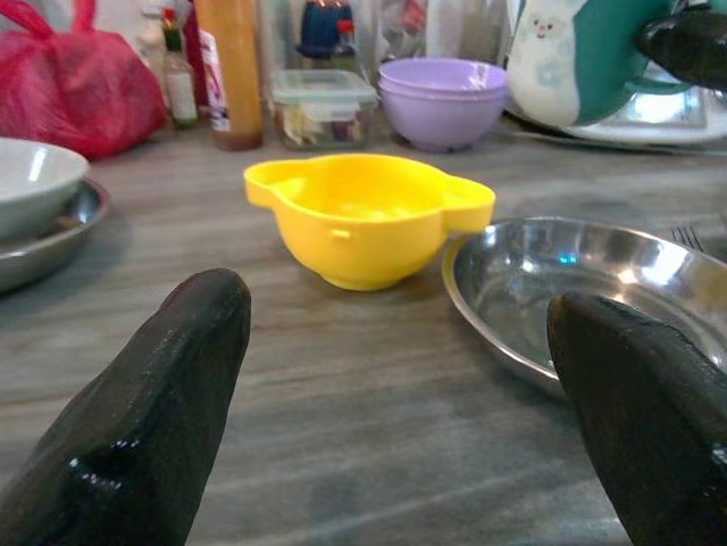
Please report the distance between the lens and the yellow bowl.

8.8 inches

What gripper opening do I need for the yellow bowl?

4.5 inches

